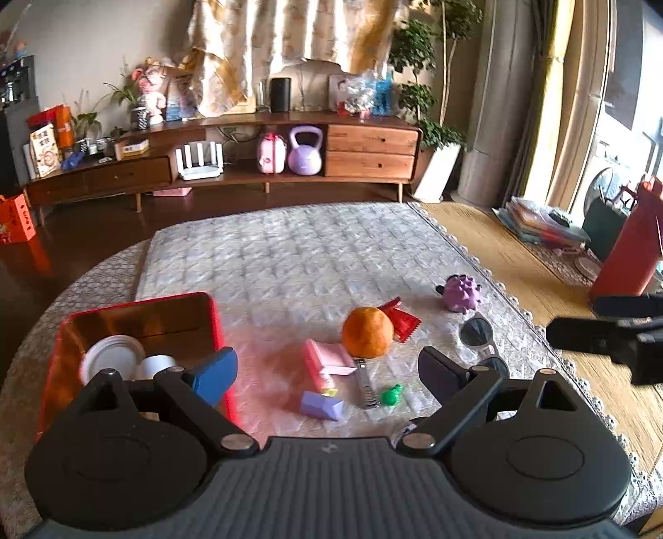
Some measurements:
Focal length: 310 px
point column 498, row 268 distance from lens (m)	0.482
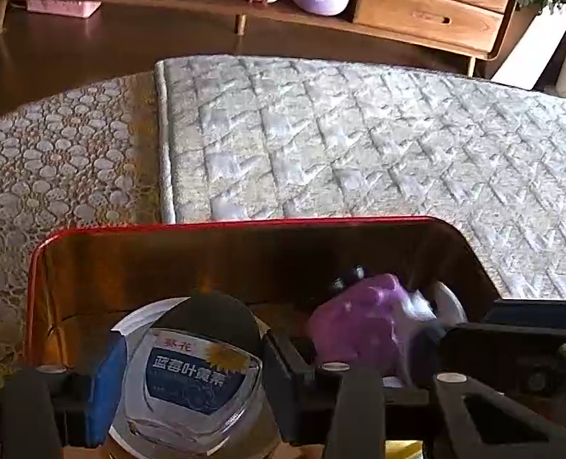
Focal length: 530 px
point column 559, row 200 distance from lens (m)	0.402
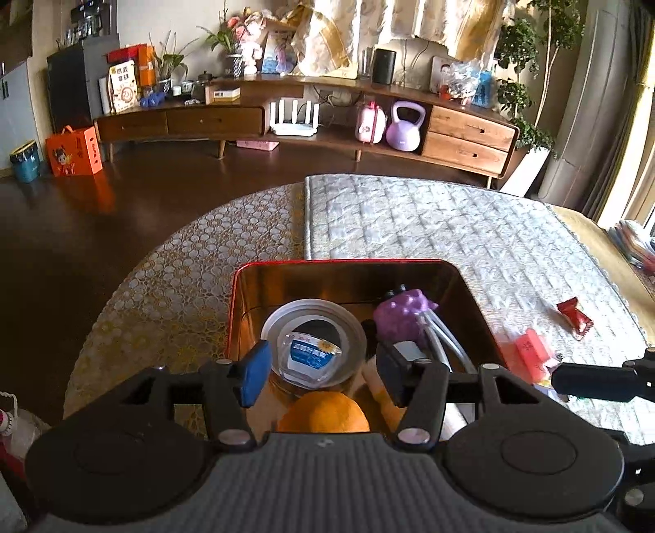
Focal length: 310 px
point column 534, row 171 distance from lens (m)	1.481
